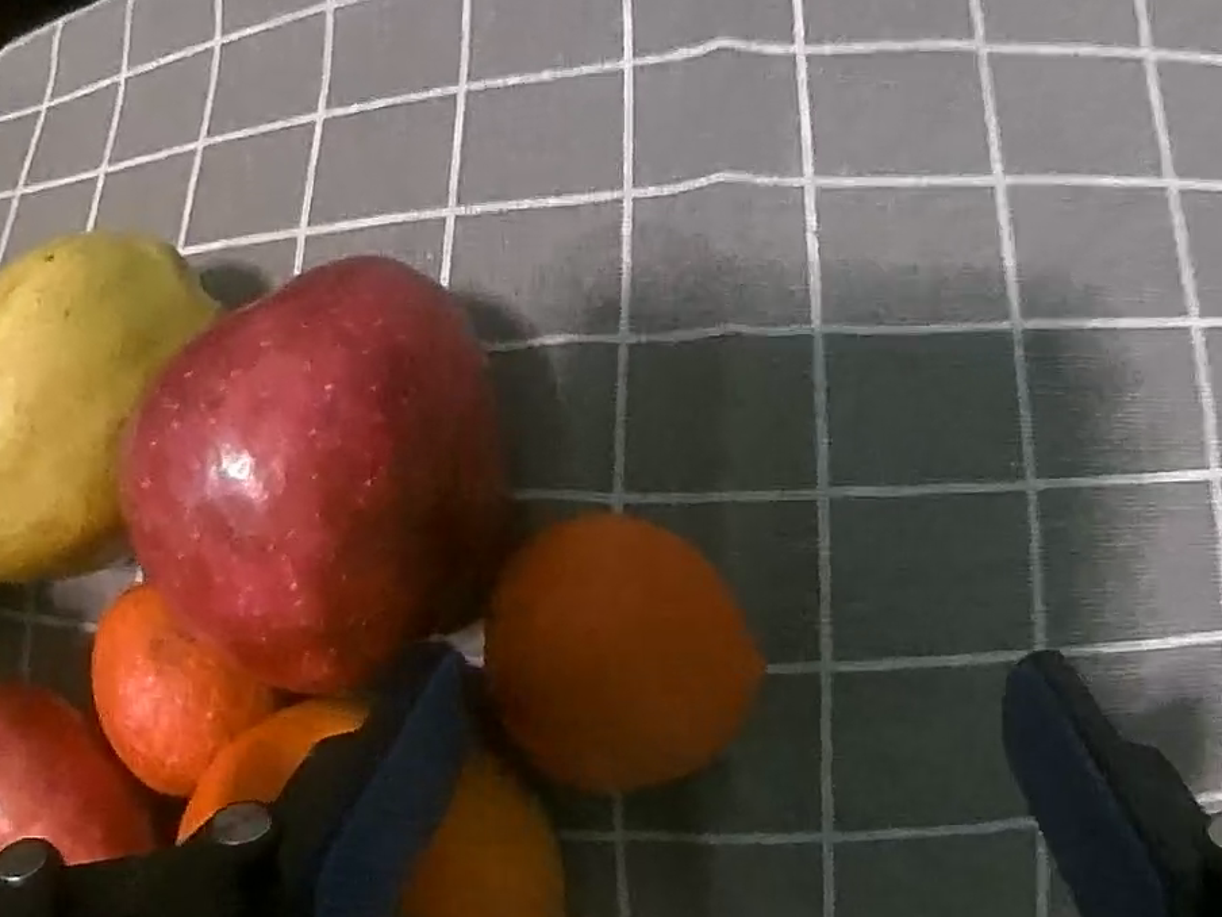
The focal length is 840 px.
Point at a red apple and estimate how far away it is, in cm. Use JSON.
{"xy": [312, 464], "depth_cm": 10.0}
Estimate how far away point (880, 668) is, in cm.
14.8
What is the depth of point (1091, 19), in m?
0.161
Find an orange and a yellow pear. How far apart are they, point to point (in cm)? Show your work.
Orange: pixel (621, 659), depth ~ 11.7 cm
Yellow pear: pixel (50, 355), depth ~ 11.1 cm
Difference in the image plane ~ 11.5 cm
Depth difference = 11.7 - 11.1 = 0.6 cm
Total distance = sqrt(difference in the image plane**2 + depth difference**2) = sqrt(11.5**2 + 0.6**2) = 11.5 cm
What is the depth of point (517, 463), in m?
0.164
